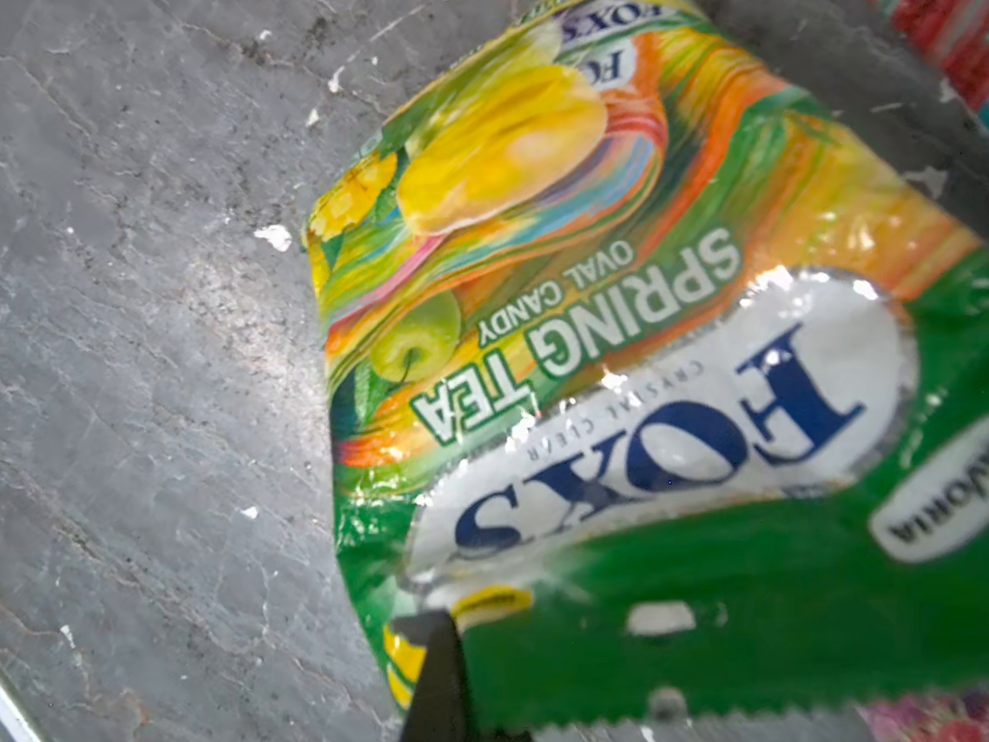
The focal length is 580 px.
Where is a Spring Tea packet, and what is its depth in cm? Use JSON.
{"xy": [752, 457], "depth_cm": 9.5}
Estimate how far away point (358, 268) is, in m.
0.145
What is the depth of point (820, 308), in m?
0.096
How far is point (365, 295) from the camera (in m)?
0.141
